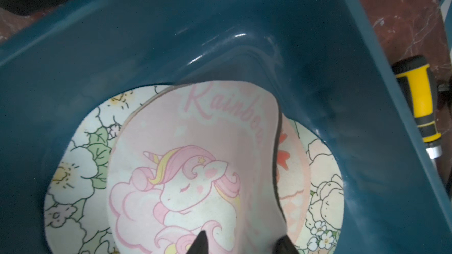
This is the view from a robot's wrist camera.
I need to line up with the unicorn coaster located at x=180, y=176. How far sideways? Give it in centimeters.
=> 5.0 cm to the left.
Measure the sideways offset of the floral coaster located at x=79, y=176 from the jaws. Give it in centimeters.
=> 13.0 cm to the left.
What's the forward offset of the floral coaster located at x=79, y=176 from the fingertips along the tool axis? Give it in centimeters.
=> Approx. 4.8 cm.
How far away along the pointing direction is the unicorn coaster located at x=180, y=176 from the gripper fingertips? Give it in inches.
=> Approx. 2.0 in.
